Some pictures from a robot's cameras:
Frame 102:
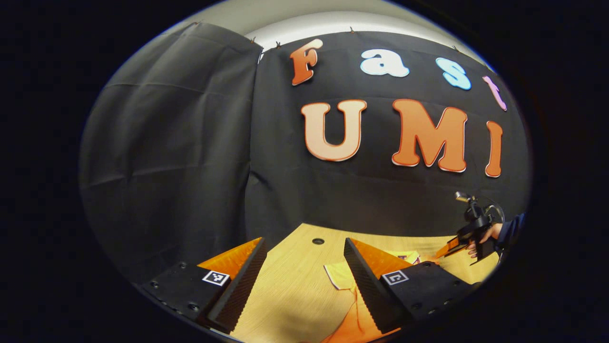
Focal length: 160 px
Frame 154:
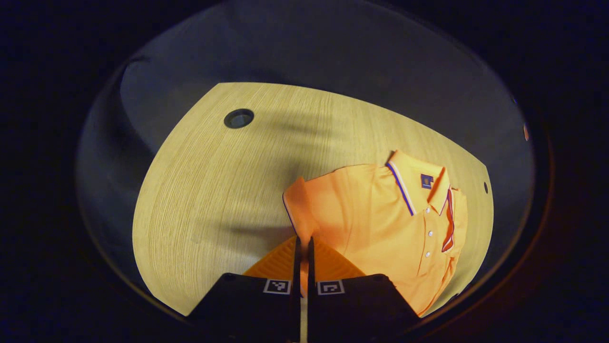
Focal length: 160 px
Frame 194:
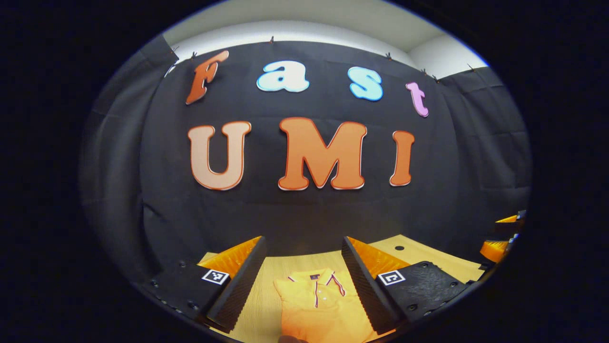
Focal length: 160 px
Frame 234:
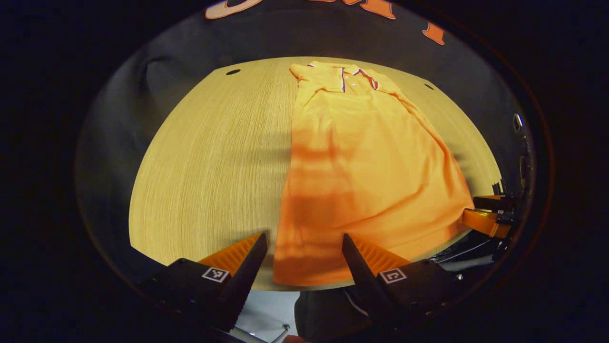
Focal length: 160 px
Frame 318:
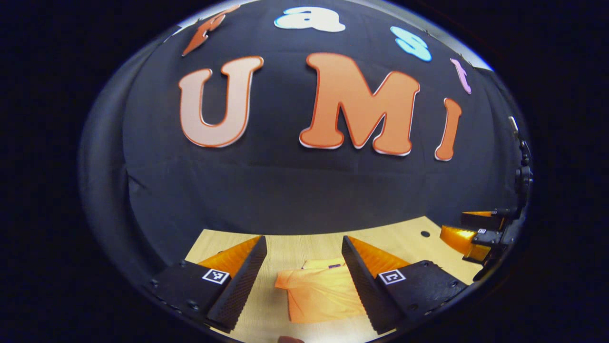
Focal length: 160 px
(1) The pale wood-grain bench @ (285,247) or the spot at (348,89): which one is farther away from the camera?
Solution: The pale wood-grain bench @ (285,247)
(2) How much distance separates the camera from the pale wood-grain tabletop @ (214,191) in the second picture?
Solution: About 0.191m
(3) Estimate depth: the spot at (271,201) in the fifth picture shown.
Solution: About 0.478m
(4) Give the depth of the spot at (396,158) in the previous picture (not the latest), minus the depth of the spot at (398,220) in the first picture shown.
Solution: -0.440m
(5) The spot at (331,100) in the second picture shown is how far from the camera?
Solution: About 0.312m
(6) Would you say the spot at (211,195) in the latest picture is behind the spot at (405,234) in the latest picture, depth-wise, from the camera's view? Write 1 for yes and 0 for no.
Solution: 0
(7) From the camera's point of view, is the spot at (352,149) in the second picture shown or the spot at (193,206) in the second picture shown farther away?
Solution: The spot at (352,149) in the second picture shown
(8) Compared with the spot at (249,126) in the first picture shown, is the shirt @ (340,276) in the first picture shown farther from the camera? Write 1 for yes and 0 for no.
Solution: 0
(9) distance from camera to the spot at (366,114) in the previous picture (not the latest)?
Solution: About 0.240m
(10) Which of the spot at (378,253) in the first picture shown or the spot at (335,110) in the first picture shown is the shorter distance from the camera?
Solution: The spot at (378,253) in the first picture shown
